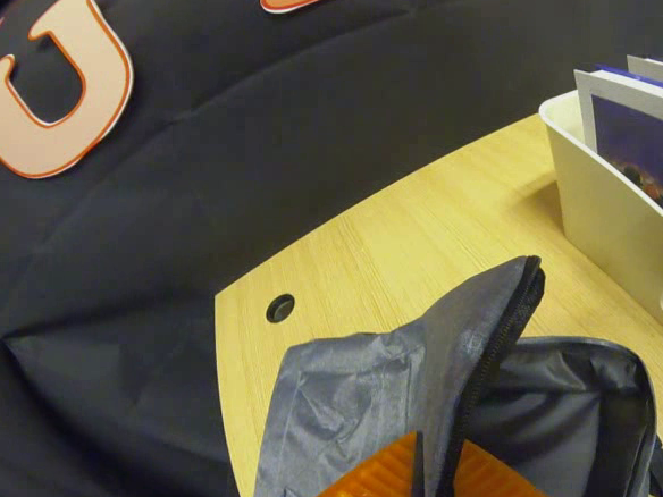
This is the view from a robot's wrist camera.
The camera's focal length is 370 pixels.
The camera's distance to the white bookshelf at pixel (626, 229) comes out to 25 cm.
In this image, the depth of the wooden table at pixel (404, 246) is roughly 52 cm.
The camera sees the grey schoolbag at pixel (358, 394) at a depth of 35 cm.
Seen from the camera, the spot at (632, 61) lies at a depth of 23 cm.
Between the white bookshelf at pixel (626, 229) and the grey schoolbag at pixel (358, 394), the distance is 33 cm.
